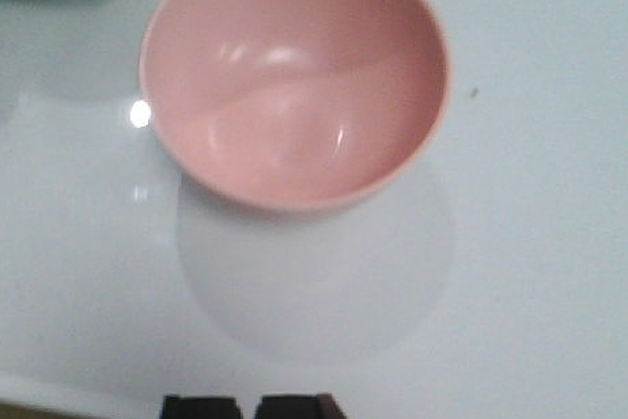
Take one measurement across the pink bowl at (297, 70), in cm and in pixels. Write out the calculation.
True size ≈ 13.4 cm
Edge pixels: (142, 82), (446, 82)
Size in pixels = 446 − 142 = 304 px
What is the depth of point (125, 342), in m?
0.31
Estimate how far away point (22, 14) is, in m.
0.37
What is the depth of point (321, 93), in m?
0.34
